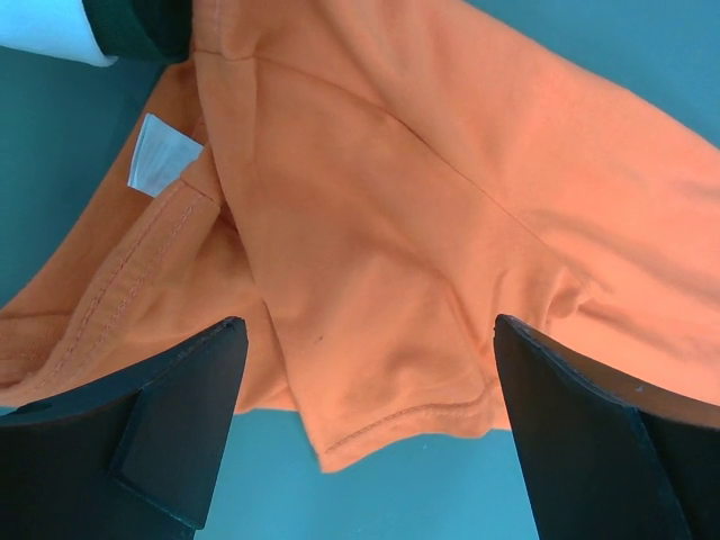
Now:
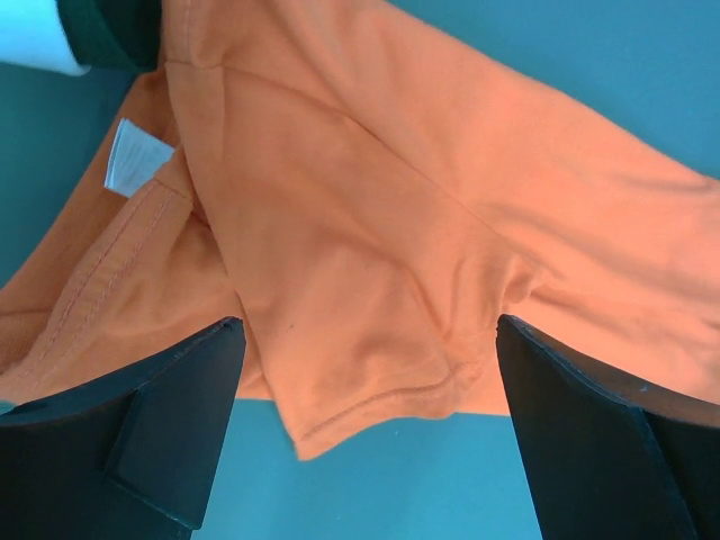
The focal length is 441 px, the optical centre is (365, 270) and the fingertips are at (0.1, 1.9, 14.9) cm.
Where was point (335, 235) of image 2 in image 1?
[370, 243]
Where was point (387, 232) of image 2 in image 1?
[426, 240]
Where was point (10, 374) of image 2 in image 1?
[27, 383]
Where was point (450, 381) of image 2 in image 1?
[485, 398]
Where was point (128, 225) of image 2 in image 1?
[152, 228]
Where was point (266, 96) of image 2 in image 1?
[302, 90]
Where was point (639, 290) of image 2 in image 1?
[693, 305]
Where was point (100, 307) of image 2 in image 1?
[121, 315]
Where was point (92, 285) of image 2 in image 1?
[113, 292]
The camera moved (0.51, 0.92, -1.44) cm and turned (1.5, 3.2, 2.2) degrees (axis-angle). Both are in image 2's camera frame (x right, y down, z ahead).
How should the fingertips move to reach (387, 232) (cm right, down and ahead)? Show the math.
In image 1: (426, 240)
Lens distortion: small
With the camera's turn undone = (426, 240) rotated by (-1.5, -3.2, -2.2) degrees = (400, 250)
Parallax in y = 250 - 232 = 18 px
Pixels from centre = 250 - 270 = -20 px
Depth = (focal length * move down - pixels from centre * move ahead) / parallax = (441 * 0.92 - (-20) * (-1.44)) / 18 = (405.72 - 28.8) / 18 = 376.92 / 18 = 20.9 cm
Right of the camera = (x - centre x) * depth / focal length = (387 - 365) * 20.9 / 441 = 1.0 cm
Down from the camera = (y - centre y) * depth / focal length = (232 - 270) * 20.9 / 441 = -1.8 cm
From the fingertips = (right, down, depth) - fingertips = (1.0, -1.8, 20.9) - (0.1, 1.9, 14.9) = (0.9, -3.7, 6.0) cm
Between the fingers? no
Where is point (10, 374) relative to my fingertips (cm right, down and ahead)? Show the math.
In image 1: (27, 383)
Lens distortion: small
With the camera's turn undone = (27, 383) rotated by (-1.5, -3.2, -2.2) degrees = (-12, 415)
Parallax in y = 415 - 374 = 41 px
Pixels from centre = 415 - 270 = 145 px
Depth = (focal length * move down - pixels from centre * move ahead) / parallax = (441 * 0.92 - 145 * (-1.44)) / 41 = (405.72 - (-208.8)) / 41 = 614.52 / 41 = 15.0 cm
Right of the camera ~ -12.3 cm
Down from the camera ~ 3.6 cm
From the fingertips = (right, down, depth) - fingertips = (-12.3, 3.6, 15.0) - (0.1, 1.9, 14.9) = (-12.4, 1.7, 0.1) cm
Between the fingers? no
